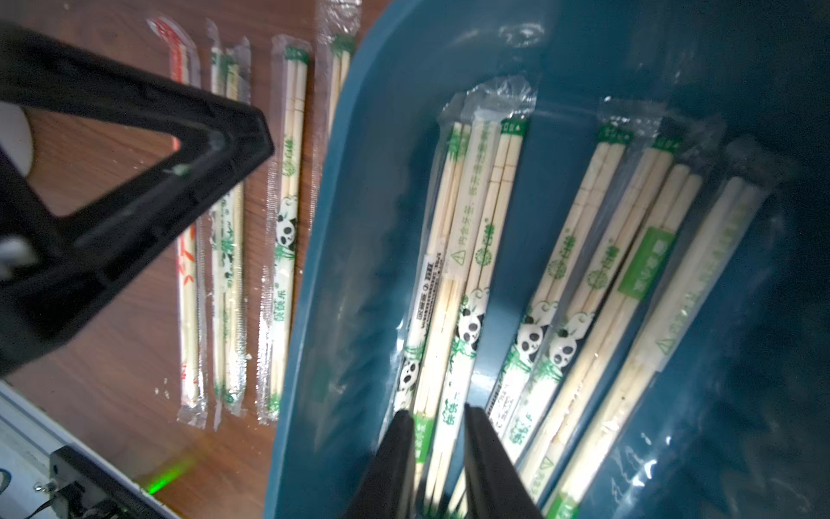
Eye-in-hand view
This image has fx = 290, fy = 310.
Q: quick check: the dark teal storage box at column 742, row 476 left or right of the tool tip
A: right
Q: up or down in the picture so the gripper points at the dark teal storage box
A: down
